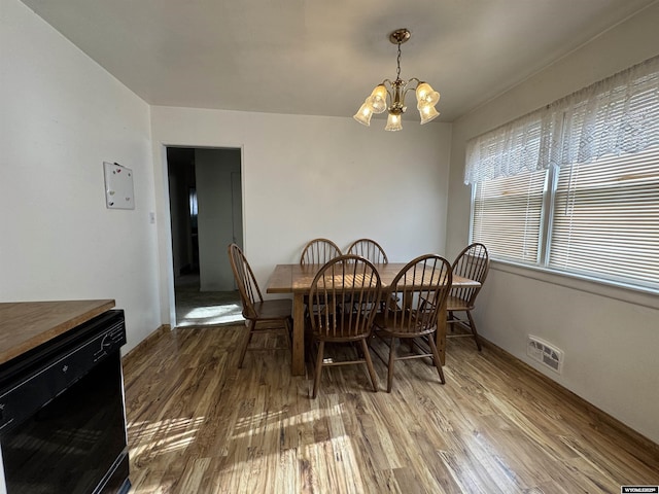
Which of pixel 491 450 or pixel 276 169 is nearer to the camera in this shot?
pixel 491 450

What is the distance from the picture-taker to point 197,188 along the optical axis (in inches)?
172

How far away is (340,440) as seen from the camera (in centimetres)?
143

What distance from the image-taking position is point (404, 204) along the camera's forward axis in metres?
3.15

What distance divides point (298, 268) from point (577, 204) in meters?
2.24

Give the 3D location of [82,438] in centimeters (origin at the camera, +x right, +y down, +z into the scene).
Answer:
(-85, 66, 91)

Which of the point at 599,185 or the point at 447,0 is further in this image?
the point at 599,185

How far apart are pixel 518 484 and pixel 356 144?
9.53 feet

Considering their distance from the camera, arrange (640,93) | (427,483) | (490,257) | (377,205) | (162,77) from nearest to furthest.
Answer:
1. (427,483)
2. (640,93)
3. (162,77)
4. (490,257)
5. (377,205)

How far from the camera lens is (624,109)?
4.85ft

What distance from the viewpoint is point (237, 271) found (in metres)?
1.91

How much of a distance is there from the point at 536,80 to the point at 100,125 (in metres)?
3.29

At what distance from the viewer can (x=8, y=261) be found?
4.33 ft

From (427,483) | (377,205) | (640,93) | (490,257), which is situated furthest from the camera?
(377,205)

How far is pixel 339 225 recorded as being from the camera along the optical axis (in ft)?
10.0

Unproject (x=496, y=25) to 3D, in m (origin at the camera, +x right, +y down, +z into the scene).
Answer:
(0.96, -1.28, 1.53)

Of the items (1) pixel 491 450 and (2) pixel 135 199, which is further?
(2) pixel 135 199

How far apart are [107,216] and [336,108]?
87.3 inches

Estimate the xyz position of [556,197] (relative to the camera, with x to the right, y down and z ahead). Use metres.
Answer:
(1.64, -0.36, 1.93)

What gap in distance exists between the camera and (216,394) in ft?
5.94

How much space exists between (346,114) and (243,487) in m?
3.05

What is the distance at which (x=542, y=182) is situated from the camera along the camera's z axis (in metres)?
2.03

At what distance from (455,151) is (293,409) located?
302 centimetres
